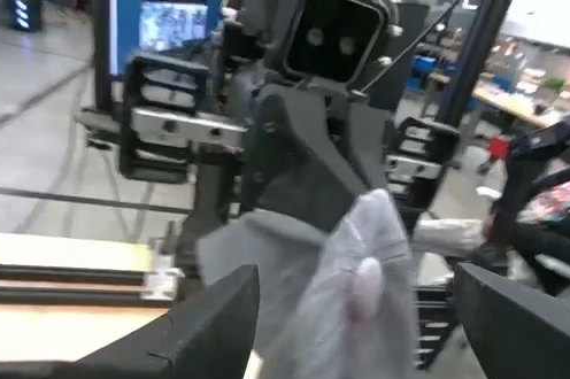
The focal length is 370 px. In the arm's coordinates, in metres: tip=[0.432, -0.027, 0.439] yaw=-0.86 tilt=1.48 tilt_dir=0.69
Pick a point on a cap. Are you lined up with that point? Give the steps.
Cap: at (367, 276)
Going straight down, the gripper lands at: (352, 275)
Error right in the image ≈ 0.003 m
Error up in the image ≈ -0.005 m
Image right, in the arm's axes = (cos(yaw), sin(yaw)) = (cos(-0.86), sin(-0.86)) = (0.652, -0.758)
Image up, in the arm's axes = (-sin(yaw), cos(yaw)) = (0.758, 0.652)
Move = error right * image right + error up * image up = 0.003 * (0.652, -0.758) + (-0.005) * (0.758, 0.652) = (-0.002, -0.006) m
New position = tip + move = (0.432, -0.027) + (-0.002, -0.006) = (0.430, -0.033) m
Distance to move = sqrt((-0.002)^2 + (-0.006)^2) = 0.006 m
Lined up (within 0.02 m)? 0.006 < 0.02, so yes
